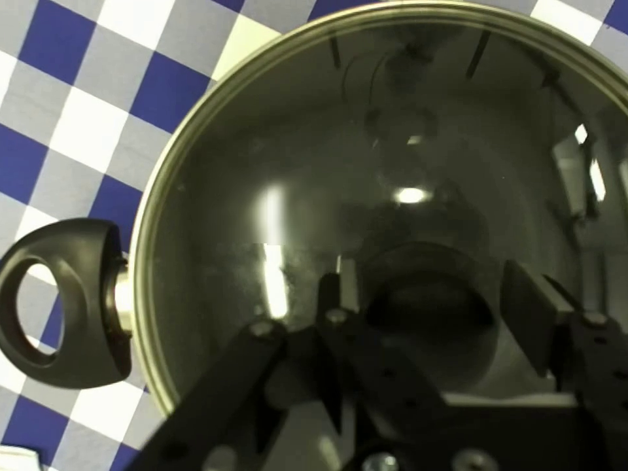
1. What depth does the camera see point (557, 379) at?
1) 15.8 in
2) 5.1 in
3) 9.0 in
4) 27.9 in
2
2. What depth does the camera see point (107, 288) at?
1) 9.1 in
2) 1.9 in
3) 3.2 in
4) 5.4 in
1
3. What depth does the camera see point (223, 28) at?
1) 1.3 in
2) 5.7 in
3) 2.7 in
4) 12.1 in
4
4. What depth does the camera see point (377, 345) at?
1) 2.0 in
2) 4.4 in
2
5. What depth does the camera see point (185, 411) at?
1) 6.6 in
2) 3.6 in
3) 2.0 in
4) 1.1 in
2
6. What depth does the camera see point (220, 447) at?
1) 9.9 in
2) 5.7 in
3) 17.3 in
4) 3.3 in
4
